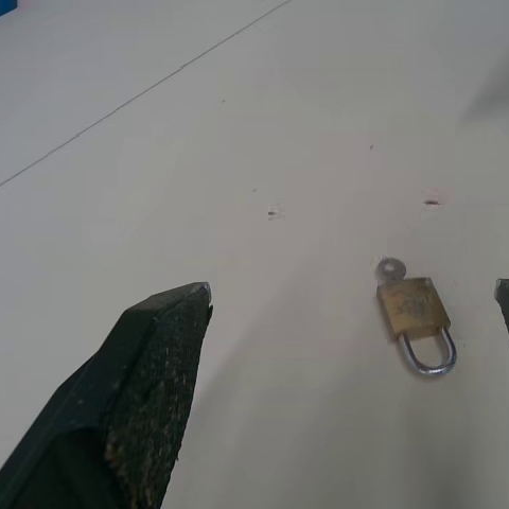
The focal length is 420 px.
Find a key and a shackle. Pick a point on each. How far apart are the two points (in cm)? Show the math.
Key: pixel (389, 271), depth ≈ 18.8 cm
Shackle: pixel (432, 354), depth ≈ 16.1 cm
Gap in the image plane ≈ 3.3 cm
Depth gap = 18.8 - 16.1 = 2.7 cm
Total distance = √(gap in the image plane² + depth gap²) = √(3.3² + 2.7²) = 4.3 cm
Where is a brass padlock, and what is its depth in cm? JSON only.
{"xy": [415, 308], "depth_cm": 16.8}
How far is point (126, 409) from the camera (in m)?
0.061
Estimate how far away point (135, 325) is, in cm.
7.2
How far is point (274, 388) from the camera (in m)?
0.153
